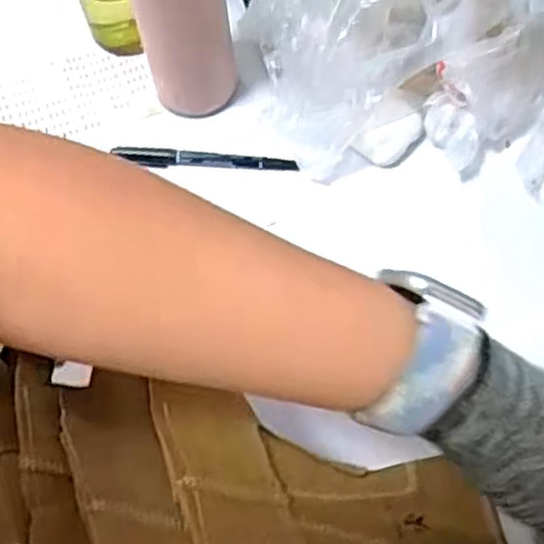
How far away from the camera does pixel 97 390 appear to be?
0.392m

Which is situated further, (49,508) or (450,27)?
(450,27)

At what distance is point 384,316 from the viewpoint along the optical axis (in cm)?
30.4

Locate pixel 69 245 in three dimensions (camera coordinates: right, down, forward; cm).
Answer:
(-6.8, -0.9, 26.6)

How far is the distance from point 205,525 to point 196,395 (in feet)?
0.223

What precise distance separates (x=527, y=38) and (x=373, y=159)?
0.447 ft

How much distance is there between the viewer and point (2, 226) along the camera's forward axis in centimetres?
25.9

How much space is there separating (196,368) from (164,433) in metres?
0.096

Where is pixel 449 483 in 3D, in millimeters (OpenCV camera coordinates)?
(92, 109, 416)

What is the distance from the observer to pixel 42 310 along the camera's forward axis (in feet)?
0.919

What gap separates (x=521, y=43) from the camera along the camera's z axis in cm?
54.1

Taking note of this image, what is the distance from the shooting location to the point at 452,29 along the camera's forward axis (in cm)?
51.8

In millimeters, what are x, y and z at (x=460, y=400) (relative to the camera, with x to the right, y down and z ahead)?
(73, 50, 309)

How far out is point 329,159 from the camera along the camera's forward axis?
56.2 centimetres

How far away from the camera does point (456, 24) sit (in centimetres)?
51.8

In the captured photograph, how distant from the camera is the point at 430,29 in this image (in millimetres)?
510

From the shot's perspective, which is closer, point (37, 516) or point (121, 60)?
point (37, 516)

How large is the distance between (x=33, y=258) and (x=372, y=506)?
0.217 m

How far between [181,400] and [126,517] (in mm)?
67

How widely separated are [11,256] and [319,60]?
32.4cm

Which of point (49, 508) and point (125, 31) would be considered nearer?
point (49, 508)

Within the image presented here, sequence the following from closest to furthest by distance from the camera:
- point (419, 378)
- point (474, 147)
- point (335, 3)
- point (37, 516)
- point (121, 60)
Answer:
point (419, 378) → point (37, 516) → point (335, 3) → point (474, 147) → point (121, 60)

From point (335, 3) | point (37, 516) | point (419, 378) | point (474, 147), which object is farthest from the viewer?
point (474, 147)
